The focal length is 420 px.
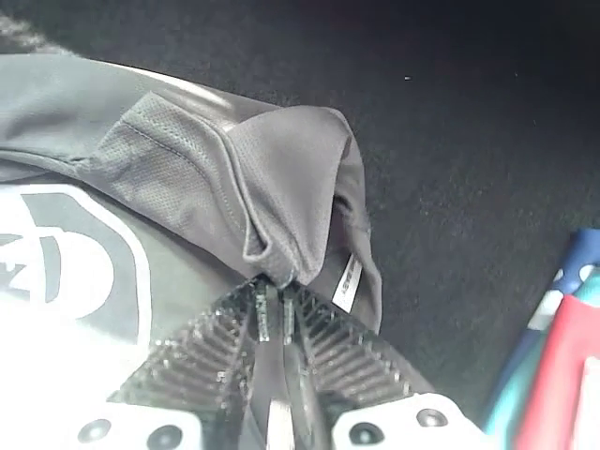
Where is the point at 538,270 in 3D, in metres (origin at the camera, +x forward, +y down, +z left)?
(0.231, 0.028, -0.131)

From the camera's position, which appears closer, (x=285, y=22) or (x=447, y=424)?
(x=447, y=424)

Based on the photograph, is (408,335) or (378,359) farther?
(408,335)

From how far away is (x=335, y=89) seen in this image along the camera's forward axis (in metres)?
0.220

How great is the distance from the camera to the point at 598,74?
238mm

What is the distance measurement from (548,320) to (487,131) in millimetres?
104

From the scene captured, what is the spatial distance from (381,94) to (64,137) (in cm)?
15.0

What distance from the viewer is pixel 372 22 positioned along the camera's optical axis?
0.222 m

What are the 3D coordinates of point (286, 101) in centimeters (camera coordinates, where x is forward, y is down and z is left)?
(21.8, -6.0, 0.5)

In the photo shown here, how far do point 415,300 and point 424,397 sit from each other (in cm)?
14.9

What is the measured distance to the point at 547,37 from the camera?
0.234m

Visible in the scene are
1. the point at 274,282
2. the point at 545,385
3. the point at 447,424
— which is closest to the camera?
the point at 447,424

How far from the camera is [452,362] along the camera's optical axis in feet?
0.741

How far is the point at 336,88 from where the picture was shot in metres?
0.220

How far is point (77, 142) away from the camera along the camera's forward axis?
6.65 inches

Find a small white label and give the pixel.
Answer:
(346,281)

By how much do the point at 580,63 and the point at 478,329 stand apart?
0.519ft

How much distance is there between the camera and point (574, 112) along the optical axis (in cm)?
23.6
